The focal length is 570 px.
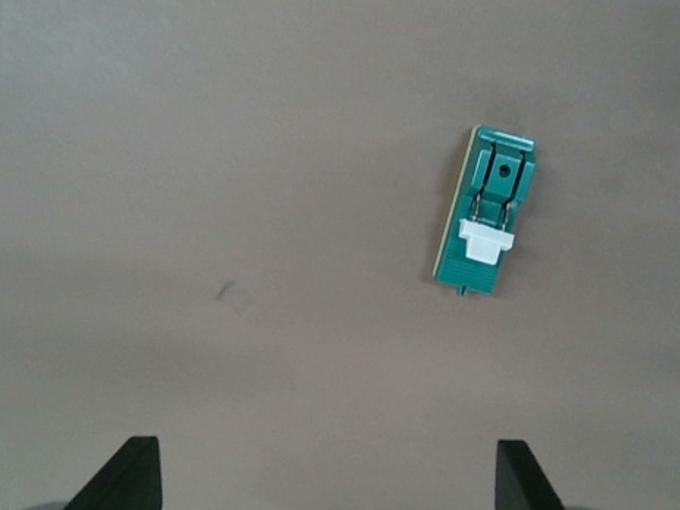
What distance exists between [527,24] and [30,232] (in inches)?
16.67

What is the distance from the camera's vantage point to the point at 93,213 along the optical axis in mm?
460

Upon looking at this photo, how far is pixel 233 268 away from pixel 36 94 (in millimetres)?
202

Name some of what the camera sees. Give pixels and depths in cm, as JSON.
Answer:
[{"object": "switch", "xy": [489, 212], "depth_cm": 41.3}]

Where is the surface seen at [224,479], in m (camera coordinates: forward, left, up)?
(0.484, 0.097, -0.190)

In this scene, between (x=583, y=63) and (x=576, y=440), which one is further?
(x=576, y=440)

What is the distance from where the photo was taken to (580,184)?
443 millimetres

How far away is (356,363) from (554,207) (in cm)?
20.2

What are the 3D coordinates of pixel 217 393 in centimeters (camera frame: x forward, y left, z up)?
(47.5, 10.1, -11.4)

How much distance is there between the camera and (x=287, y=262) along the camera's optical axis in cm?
45.9

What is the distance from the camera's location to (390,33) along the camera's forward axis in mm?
434

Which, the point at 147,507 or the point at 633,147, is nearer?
the point at 147,507

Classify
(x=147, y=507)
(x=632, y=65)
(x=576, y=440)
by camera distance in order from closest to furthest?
(x=147, y=507)
(x=632, y=65)
(x=576, y=440)

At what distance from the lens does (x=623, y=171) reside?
0.440m

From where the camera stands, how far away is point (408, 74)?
0.437 meters

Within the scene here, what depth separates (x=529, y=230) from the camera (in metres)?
0.449

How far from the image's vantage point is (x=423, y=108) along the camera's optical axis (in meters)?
0.440

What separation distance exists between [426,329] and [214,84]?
0.256 m
